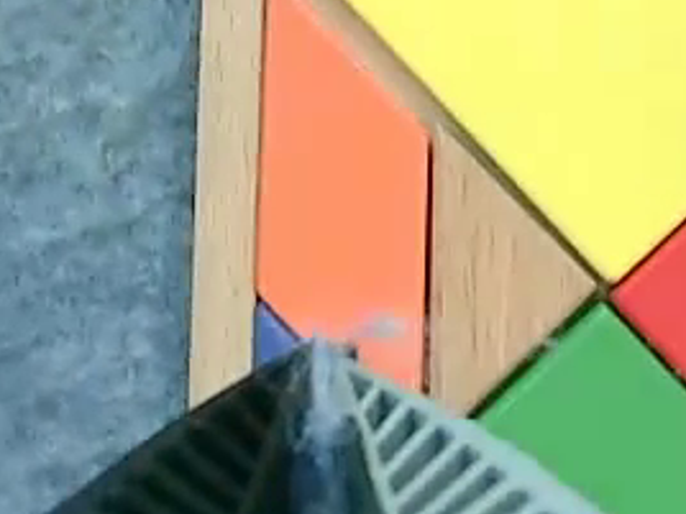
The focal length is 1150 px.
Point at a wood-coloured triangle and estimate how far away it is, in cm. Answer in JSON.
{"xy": [492, 269], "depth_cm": 17.6}
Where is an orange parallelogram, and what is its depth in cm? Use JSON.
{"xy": [341, 182], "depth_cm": 17.7}
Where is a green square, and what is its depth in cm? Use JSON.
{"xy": [615, 438], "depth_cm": 17.0}
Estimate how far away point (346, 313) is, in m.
0.176
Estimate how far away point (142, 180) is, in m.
0.185
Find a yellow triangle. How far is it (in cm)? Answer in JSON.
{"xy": [625, 54], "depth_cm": 17.3}
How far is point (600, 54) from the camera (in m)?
0.173
